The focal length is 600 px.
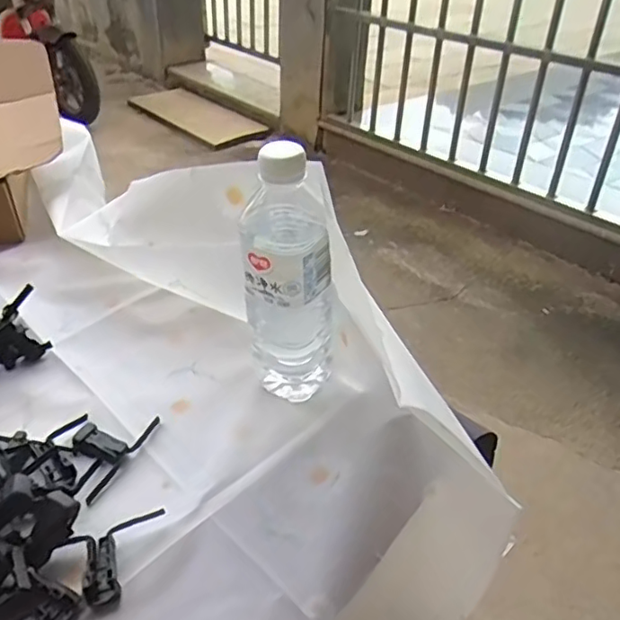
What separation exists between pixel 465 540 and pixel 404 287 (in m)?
1.24

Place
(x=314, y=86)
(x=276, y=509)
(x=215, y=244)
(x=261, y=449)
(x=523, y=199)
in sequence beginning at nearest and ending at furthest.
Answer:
(x=276, y=509)
(x=261, y=449)
(x=215, y=244)
(x=523, y=199)
(x=314, y=86)

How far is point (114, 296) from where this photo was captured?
0.61 m

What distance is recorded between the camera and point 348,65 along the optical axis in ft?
6.96

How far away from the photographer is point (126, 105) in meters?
2.68

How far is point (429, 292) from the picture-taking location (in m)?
1.59

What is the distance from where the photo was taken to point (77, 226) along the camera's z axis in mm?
600

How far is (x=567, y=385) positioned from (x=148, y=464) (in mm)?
1086

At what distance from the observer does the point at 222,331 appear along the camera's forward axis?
57.1 cm

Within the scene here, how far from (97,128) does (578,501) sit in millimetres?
2412

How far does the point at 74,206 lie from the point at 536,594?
84.6 centimetres

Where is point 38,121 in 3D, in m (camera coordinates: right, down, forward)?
(-0.320, -0.222, 0.712)

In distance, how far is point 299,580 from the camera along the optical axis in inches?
14.85

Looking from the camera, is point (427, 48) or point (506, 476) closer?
point (506, 476)

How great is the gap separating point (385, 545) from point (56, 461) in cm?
24.6

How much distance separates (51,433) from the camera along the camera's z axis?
47.4 cm

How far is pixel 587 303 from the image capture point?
5.119 ft

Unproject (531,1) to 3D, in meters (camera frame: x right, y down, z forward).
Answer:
(0.627, -0.873, 1.710)

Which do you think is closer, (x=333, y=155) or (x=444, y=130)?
(x=444, y=130)

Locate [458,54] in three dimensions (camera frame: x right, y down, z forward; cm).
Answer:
(45.1, -77.6, 183.3)

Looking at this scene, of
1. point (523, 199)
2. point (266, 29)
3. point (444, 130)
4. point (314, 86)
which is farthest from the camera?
point (266, 29)

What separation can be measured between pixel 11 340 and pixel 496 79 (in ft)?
5.39

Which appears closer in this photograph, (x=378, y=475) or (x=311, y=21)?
(x=378, y=475)
